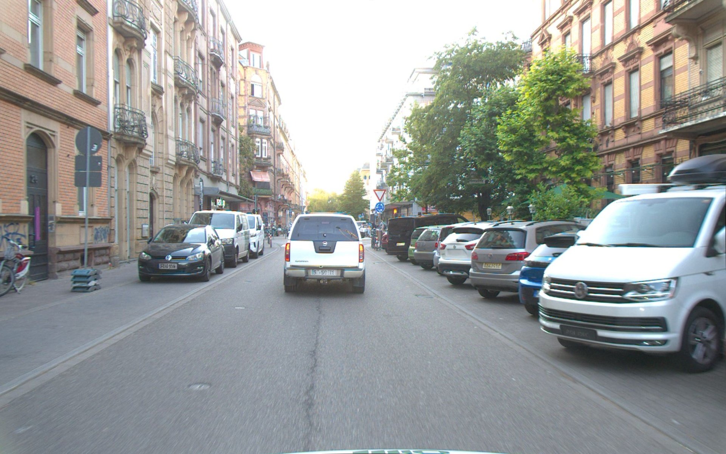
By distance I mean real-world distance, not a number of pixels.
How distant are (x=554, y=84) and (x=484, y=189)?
41.2 feet

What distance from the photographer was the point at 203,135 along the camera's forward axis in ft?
118

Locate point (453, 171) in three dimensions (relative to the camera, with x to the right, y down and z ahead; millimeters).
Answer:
(4877, -2841, 35268)

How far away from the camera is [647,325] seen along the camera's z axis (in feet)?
20.8

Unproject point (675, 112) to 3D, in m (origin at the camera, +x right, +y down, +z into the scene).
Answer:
(11.43, -3.93, 22.78)

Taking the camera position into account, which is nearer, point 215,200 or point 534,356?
point 534,356

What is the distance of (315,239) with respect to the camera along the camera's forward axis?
42.6ft

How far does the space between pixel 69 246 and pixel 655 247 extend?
15.1m

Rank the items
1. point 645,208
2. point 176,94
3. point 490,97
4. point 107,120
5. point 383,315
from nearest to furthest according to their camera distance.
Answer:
point 645,208, point 383,315, point 107,120, point 176,94, point 490,97

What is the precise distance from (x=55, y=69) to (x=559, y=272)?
1421 centimetres

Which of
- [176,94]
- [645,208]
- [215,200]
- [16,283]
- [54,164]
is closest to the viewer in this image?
[645,208]

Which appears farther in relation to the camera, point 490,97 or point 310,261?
point 490,97

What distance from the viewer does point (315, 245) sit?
42.4 ft

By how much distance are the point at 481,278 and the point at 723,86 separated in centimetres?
1134

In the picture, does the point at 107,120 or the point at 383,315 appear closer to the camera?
the point at 383,315

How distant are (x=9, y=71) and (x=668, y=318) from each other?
1401 centimetres

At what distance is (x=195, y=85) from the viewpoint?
30.3 m

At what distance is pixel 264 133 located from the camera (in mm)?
70828

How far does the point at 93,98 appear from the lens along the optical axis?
18.7 metres

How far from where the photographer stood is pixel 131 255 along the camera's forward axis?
22755mm

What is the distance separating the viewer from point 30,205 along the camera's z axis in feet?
47.8

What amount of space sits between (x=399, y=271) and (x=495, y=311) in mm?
10303

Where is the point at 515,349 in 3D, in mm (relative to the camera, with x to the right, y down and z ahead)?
(1907, 1554, 7924)
